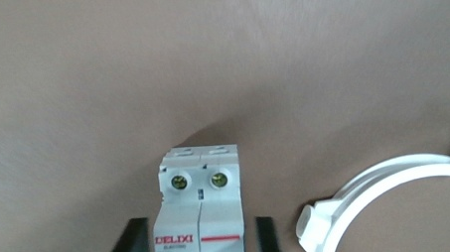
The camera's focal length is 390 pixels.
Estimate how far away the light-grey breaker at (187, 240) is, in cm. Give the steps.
Physical size ≈ 3.5 cm
Opposite edges: (153, 243), (243, 237)
Size in the image = √((243 − 153)² + (243 − 237)²) = 90 px
Distance = focal length × physical size / size in the image = 390 × 3.5 / 90 = 15.2 cm
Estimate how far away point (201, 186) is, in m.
0.163
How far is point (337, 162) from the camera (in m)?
0.210
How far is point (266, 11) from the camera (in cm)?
19.9
